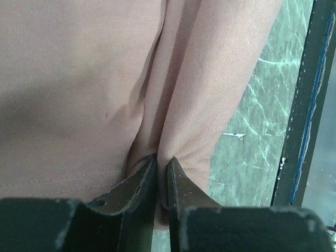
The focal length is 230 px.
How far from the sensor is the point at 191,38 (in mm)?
134

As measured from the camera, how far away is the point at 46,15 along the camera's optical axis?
9.9 centimetres

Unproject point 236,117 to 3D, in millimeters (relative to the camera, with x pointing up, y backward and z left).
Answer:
(8, -230, -68)

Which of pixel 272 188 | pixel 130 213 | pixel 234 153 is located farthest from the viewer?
pixel 272 188

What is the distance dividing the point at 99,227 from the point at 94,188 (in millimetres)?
96

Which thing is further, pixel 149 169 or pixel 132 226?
pixel 149 169

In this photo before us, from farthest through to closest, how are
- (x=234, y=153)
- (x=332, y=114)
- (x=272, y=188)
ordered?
(x=332, y=114)
(x=272, y=188)
(x=234, y=153)

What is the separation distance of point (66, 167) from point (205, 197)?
76 millimetres

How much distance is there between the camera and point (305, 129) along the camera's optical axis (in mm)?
361

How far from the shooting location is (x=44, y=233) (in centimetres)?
3.1

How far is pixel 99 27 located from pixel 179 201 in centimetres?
9.0

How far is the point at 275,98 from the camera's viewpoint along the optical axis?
27.9cm

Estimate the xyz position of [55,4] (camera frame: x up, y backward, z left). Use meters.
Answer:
(0.052, -0.100, 0.048)

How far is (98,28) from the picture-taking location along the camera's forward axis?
0.12 meters

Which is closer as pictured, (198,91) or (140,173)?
(140,173)

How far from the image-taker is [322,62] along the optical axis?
353 mm

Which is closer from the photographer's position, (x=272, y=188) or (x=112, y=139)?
(x=112, y=139)

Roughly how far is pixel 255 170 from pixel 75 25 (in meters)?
0.24

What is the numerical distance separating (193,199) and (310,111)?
0.35 meters

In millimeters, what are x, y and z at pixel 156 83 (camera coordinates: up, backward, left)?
(26, -146, 7)

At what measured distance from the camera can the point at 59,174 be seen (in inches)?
4.66

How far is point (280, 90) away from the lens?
0.937ft

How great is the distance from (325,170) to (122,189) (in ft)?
1.75
